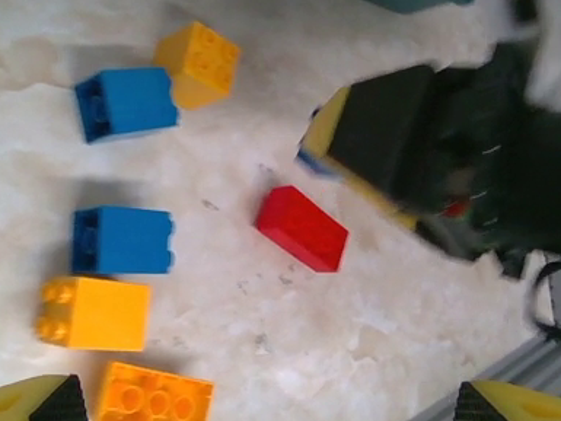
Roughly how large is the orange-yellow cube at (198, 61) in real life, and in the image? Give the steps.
Actual span: about 4.1 cm
Edge pixels: (181, 31), (220, 98)
Span in pixels = sqrt((220 - 181)^2 + (98 - 31)^2) = 78 px
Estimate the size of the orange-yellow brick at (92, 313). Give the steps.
Actual span: about 4.8 cm
Edge pixels: (42, 309), (145, 319)
Span in pixels = sqrt((145 - 42)^2 + (319 - 309)^2) = 103 px
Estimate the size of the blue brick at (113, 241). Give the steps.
Actual span: about 4.7 cm
Edge pixels: (73, 241), (169, 241)
Span in pixels = 169 - 73 = 96 px
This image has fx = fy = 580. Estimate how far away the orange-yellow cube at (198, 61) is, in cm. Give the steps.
Depth = focal length * actual span / span in pixels = 580 * 4.1 / 78 = 30.5 cm
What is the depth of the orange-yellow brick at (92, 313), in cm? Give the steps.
Depth = focal length * actual span / span in pixels = 580 * 4.8 / 103 = 27.0 cm
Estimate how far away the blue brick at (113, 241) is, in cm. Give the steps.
Depth = focal length * actual span / span in pixels = 580 * 4.7 / 96 = 28.4 cm
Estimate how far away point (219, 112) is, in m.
0.362
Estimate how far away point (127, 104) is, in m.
0.281
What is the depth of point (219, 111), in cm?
36.2
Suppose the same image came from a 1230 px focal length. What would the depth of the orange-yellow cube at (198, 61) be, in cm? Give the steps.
Depth = focal length * actual span / span in pixels = 1230 * 4.1 / 78 = 64.7 cm
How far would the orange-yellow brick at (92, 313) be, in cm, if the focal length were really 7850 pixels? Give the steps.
Depth = focal length * actual span / span in pixels = 7850 * 4.8 / 103 = 365.8 cm
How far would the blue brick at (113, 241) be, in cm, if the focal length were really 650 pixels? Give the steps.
Depth = focal length * actual span / span in pixels = 650 * 4.7 / 96 = 31.8 cm
